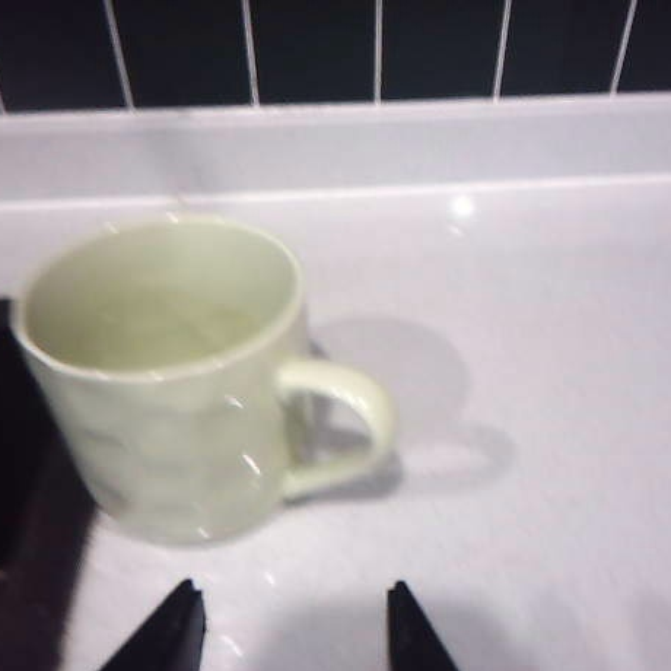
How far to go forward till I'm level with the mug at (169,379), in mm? 86
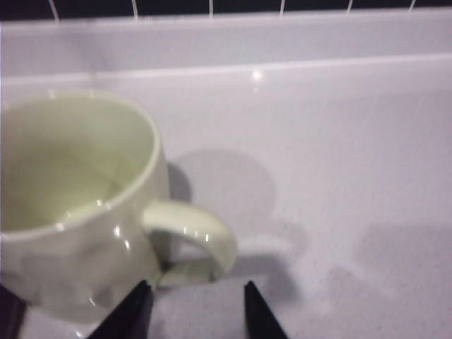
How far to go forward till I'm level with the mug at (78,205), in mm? 100
